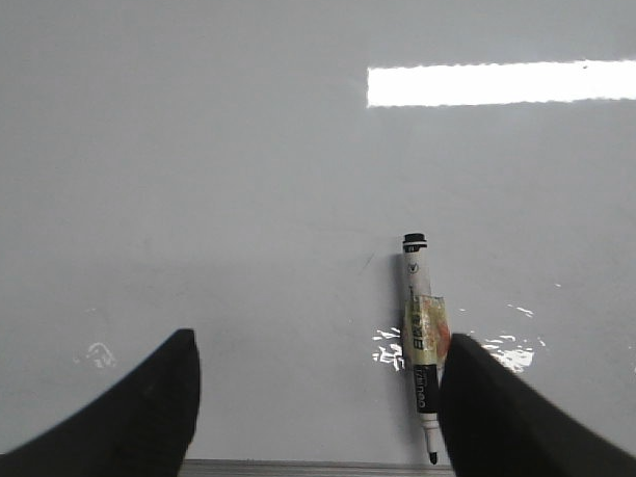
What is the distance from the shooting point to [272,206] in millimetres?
354

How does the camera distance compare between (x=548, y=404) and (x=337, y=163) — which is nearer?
(x=548, y=404)

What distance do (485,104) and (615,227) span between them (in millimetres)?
121

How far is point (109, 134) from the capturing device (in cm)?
36.4

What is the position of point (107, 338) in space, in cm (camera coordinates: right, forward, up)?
(-13.8, 34.2, -6.5)

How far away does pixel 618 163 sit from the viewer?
35.4cm

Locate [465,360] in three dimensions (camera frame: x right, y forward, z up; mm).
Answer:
(29, 100, -24)

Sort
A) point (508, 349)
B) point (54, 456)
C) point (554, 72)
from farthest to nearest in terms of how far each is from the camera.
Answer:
point (554, 72) → point (508, 349) → point (54, 456)

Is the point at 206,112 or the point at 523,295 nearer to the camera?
the point at 523,295

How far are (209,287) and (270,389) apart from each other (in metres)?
0.078

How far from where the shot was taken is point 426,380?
309 millimetres

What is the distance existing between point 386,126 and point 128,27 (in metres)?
0.203

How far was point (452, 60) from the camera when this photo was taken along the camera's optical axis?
14.46 inches

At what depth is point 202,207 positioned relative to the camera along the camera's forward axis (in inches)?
13.95

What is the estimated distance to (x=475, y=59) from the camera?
367 millimetres

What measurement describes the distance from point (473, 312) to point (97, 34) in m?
0.333

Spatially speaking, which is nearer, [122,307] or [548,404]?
[548,404]

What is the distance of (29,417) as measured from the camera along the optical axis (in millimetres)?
336

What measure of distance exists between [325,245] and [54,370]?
0.635ft

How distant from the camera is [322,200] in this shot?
354 mm

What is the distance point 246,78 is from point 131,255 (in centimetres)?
14.8

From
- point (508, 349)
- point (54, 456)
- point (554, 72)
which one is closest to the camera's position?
point (54, 456)

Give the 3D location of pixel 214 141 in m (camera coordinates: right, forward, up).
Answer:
(-0.073, 0.362, 0.068)
